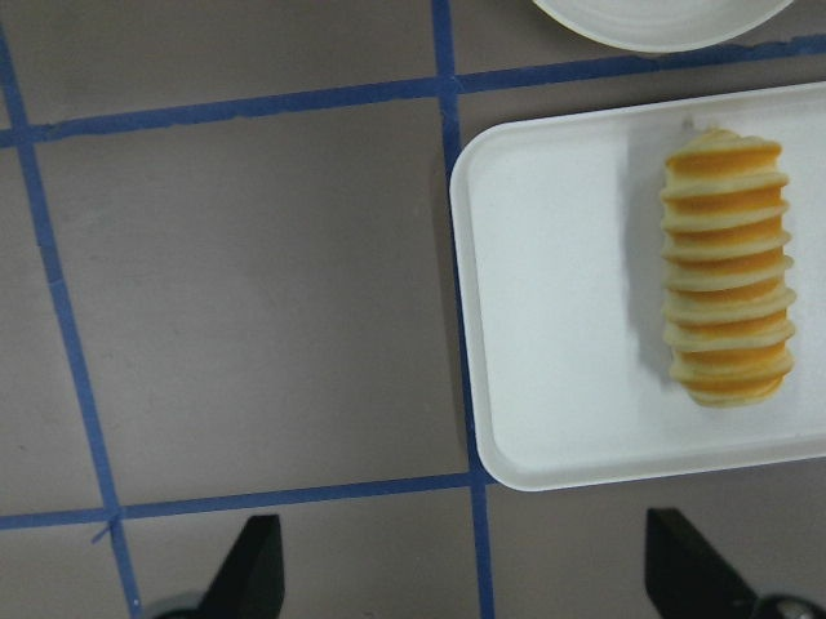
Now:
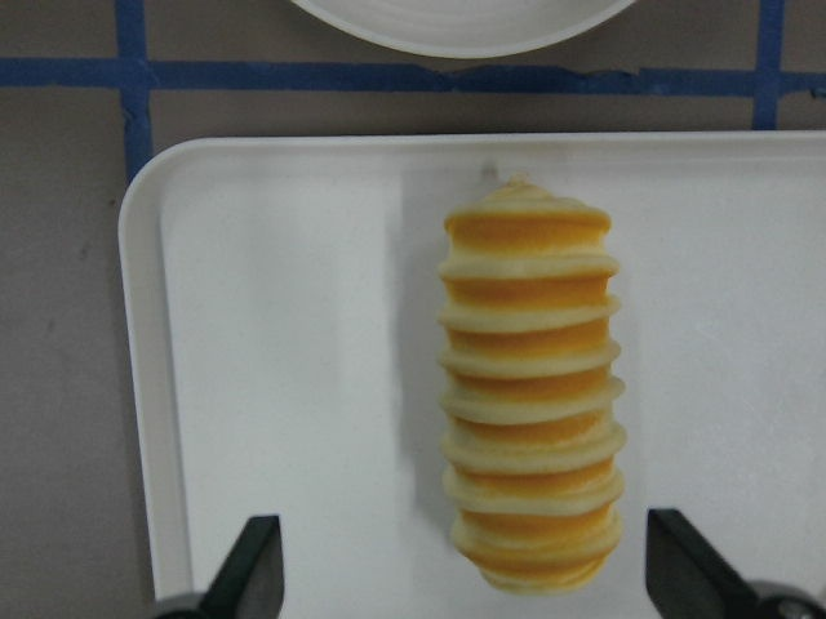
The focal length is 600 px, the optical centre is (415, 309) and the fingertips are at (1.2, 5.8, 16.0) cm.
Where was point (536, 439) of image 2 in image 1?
[739, 298]
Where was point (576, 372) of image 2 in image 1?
[764, 251]
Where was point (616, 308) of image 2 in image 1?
[786, 208]
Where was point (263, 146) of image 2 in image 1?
[538, 124]
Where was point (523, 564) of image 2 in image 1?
[730, 383]
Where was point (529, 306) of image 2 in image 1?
[734, 210]
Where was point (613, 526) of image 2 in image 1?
[789, 356]
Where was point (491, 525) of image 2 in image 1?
[706, 359]
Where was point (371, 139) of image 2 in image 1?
[608, 112]
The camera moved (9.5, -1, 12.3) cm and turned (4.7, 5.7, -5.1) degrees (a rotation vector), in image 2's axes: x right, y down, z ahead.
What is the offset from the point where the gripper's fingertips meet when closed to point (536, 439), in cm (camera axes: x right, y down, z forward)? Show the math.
Same point in image 1: (739, 298)
Lens distortion: small
With the camera's turn undone = (739, 298) rotated by (-4.7, -5.7, 5.1) degrees = (664, 372)
Disparity in x = 664 - 536 = 128 px
Pixels from centre = 664 - 415 = 249 px
Depth = (focal length × move right - pixels from centre × move ahead) / disparity = (600 × 9.5 - 249 × 12.3) / 128 = (5700 - 3062.7) / 128 = 2637.3 / 128 = 20.6 cm
Right of the camera = (x - centre x) × depth / focal length = (536 - 415) × 20.6 / 600 = 4.2 cm
Down from the camera = (y - centre y) × depth / focal length = (439 - 309) × 20.6 / 600 = 4.5 cm
Offset = (right, down, depth) - fingertips = (4.2, 4.5, 20.6) - (1.2, 5.8, 16.0) = (3.0, -1.3, 4.6) cm
Between the fingers? no
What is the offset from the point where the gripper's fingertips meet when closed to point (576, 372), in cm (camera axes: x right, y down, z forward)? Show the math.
Same point in image 1: (764, 251)
Lens distortion: small
With the camera's turn undone = (764, 251) rotated by (-4.7, -5.7, 5.1) degrees = (689, 329)
Disparity in x = 689 - 576 = 113 px
Pixels from centre = 689 - 415 = 274 px
Depth = (focal length × move right - pixels from centre × move ahead) / disparity = (600 × 9.5 - 274 × 12.3) / 113 = (5700 - 3370.2) / 113 = 2329.8 / 113 = 20.6 cm
Right of the camera = (x - centre x) × depth / focal length = (576 - 415) × 20.6 / 600 = 5.5 cm
Down from the camera = (y - centre y) × depth / focal length = (372 - 309) × 20.6 / 600 = 2.2 cm
Offset = (right, down, depth) - fingertips = (5.5, 2.2, 20.6) - (1.2, 5.8, 16.0) = (4.3, -3.6, 4.6) cm
Between the fingers? no
